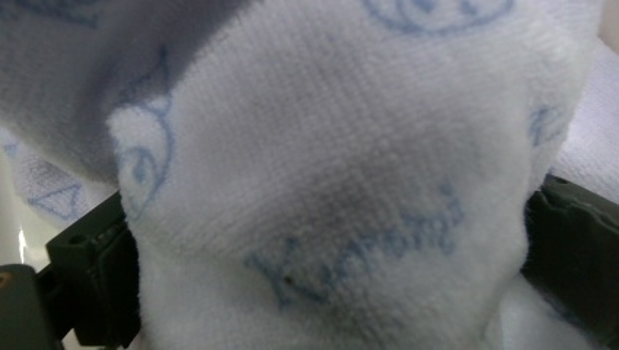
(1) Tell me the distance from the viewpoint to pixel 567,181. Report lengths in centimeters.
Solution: 7.7cm
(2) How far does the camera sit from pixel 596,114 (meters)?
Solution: 0.087m
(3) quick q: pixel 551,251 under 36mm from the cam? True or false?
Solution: false
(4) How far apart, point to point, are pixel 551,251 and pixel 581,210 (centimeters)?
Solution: 1.3cm
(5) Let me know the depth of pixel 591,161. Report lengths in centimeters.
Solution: 8.4cm
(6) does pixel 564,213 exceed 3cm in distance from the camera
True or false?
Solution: true
